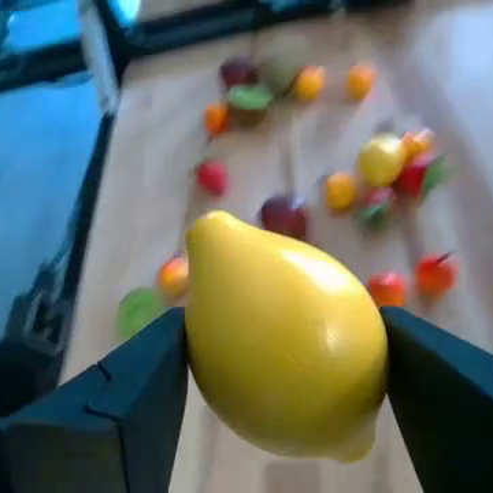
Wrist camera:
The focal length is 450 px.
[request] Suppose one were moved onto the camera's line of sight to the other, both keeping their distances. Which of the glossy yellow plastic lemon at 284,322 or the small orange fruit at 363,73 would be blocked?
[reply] The small orange fruit
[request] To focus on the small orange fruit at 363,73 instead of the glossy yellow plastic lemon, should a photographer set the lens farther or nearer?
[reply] Farther
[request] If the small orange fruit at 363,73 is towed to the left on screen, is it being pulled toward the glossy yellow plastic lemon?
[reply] Yes
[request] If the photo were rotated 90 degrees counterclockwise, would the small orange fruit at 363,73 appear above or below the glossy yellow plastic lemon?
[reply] Above
